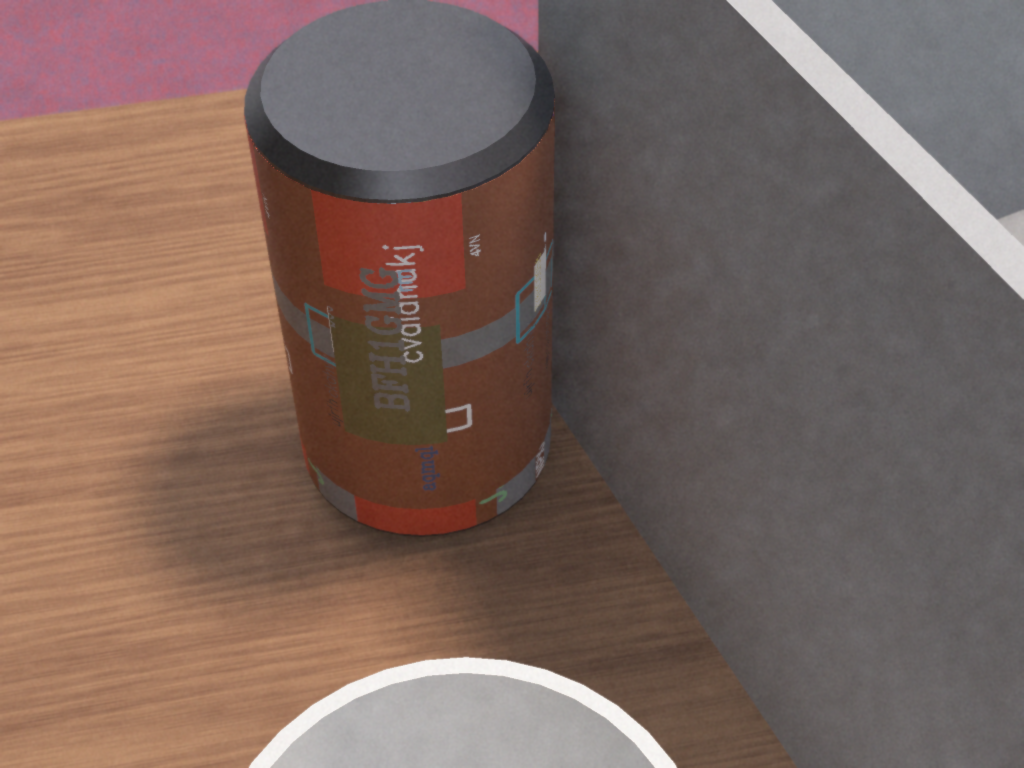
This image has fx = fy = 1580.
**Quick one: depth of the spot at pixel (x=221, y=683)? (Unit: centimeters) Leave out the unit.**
37.6

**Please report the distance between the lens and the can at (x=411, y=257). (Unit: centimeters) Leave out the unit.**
32.6

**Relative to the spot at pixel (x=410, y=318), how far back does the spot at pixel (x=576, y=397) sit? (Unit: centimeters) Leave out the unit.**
7.4

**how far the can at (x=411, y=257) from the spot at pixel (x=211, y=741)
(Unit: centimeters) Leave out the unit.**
12.6

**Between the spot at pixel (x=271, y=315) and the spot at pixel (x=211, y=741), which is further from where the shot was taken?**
spot at pixel (x=271, y=315)

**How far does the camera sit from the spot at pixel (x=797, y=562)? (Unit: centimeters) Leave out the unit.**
32.1

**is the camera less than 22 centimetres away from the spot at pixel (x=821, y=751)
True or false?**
False

